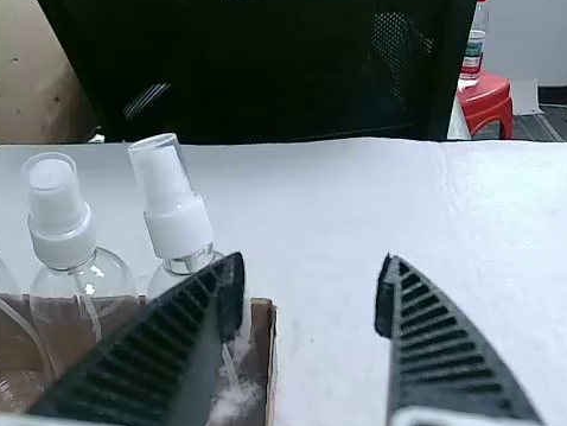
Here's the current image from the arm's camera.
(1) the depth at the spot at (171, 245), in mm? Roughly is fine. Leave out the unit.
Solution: 195
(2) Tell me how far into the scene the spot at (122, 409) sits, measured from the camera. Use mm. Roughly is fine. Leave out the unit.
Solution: 91
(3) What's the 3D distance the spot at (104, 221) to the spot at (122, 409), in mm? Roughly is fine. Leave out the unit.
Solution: 330
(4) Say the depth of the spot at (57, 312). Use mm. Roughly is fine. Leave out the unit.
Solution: 212
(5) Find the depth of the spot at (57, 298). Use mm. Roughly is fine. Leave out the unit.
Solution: 208
